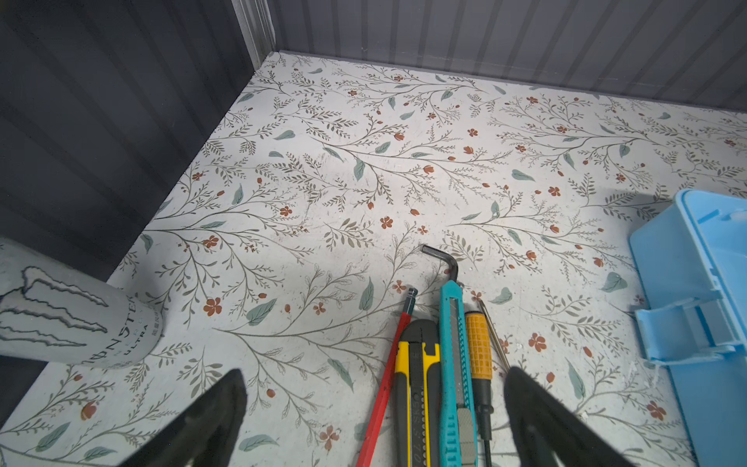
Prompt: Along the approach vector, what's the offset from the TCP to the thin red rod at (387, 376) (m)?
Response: 0.098 meters

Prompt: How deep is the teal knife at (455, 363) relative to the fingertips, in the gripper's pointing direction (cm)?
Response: 10.1 centimeters

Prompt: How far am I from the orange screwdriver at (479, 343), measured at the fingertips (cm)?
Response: 18.4 centimeters

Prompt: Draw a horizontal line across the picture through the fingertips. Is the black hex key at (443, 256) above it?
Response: yes

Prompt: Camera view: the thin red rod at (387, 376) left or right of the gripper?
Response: right

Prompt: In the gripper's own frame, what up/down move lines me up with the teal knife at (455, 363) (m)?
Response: down 0.117 meters

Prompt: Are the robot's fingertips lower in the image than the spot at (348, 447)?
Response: no

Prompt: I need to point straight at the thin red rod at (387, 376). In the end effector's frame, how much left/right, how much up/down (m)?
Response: right 0.015 meters, down 0.128 meters

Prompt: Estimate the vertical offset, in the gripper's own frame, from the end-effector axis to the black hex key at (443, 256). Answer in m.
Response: down 0.068 meters

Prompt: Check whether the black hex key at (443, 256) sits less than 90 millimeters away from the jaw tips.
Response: no

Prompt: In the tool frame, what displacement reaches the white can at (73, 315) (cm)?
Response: left 20.2 centimeters, down 3.8 centimeters, forward 7.7 centimeters

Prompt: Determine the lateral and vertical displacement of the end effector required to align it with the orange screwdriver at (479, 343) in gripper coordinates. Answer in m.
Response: right 0.100 meters, down 0.106 meters

